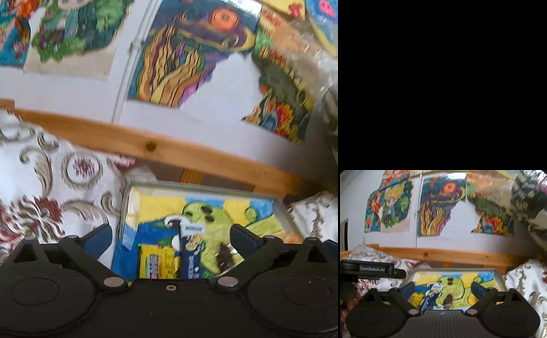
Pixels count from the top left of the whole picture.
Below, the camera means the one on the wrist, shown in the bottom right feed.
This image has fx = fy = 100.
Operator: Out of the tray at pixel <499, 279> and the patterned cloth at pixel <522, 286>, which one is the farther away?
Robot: The tray, it's more distant.
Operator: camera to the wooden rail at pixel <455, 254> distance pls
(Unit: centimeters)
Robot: The camera is 44.3 centimeters from the wooden rail at pixel <455, 254>.
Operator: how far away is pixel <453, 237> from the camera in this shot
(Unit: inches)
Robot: The camera is 19.8 inches from pixel <453, 237>.
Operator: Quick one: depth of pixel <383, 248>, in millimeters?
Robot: 535 millimeters, roughly.
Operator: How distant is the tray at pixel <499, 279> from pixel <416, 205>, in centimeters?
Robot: Somewhere around 56.0 centimeters.
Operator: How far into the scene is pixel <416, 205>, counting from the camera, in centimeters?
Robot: 51.6 centimeters, roughly.
